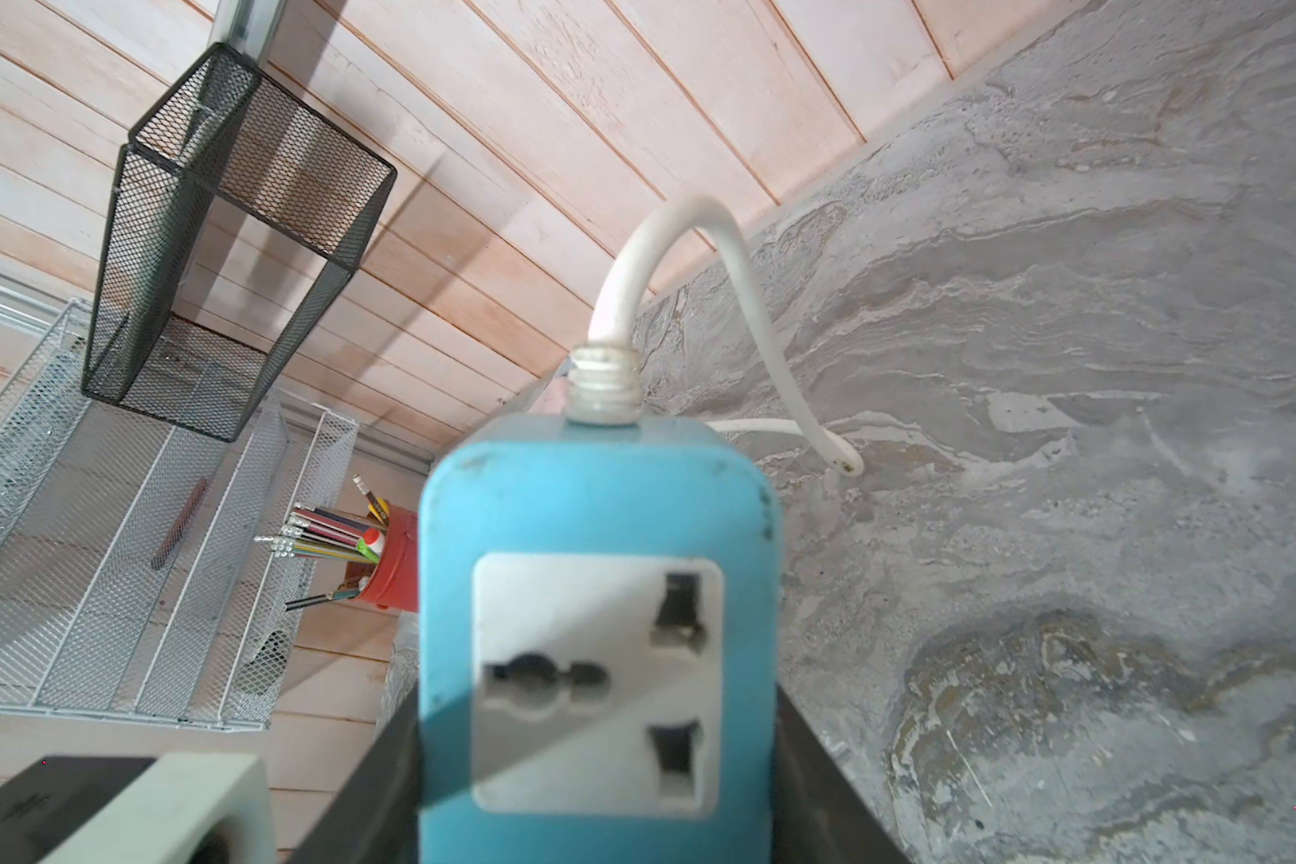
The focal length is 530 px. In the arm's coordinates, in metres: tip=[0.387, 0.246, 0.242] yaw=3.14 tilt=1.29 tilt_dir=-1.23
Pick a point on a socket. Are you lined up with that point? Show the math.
Socket: pixel (597, 678)
Where the gripper would land, going straight down: (1034, 785)
Error right in the image: about 0.025 m (measured in the arm's xy plane; from this camera angle, the point appears left of the landing spot)
Error up in the image: about -0.004 m
Image right, in the arm's axes = (cos(yaw), sin(yaw)) = (cos(3.14), sin(3.14)) = (-1.000, 0.002)
Image up, in the arm's axes = (-sin(yaw), cos(yaw)) = (-0.002, -1.000)
Move = error right * image right + error up * image up = 0.025 * (-1.000, 0.002) + (-0.004) * (-0.002, -1.000) = (-0.025, 0.004) m
Goal = tip + move = (0.387, 0.246) + (-0.025, 0.004) = (0.362, 0.250) m
Distance to move = sqrt((-0.025)^2 + 0.004^2) = 0.025 m
Lined up (within 0.02 m)? 0.025 >= 0.02, so no
